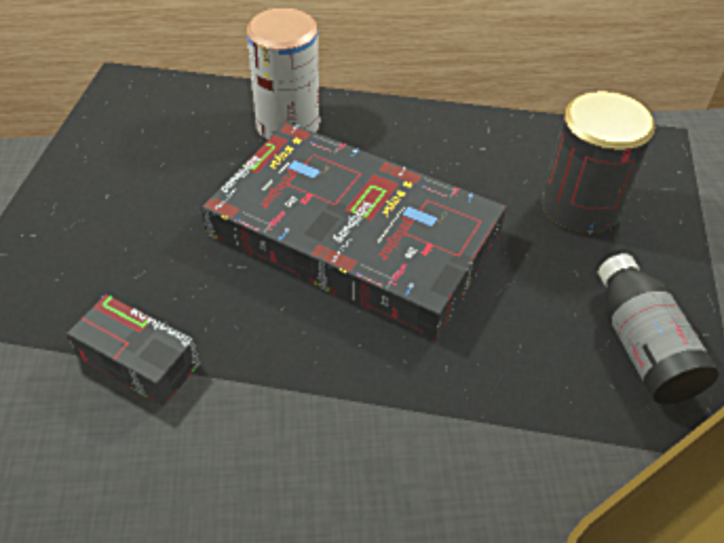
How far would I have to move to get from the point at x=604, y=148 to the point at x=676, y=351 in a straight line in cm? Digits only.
17.2
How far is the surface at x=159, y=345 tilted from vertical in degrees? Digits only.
90
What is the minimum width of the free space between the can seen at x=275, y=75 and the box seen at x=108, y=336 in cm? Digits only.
25.1
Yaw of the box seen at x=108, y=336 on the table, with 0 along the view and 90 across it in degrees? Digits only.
62
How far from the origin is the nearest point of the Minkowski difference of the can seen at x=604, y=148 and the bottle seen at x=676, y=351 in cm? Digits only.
5.6
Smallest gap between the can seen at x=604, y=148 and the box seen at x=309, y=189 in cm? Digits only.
5.1
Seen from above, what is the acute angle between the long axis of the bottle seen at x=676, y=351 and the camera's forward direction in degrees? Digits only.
14
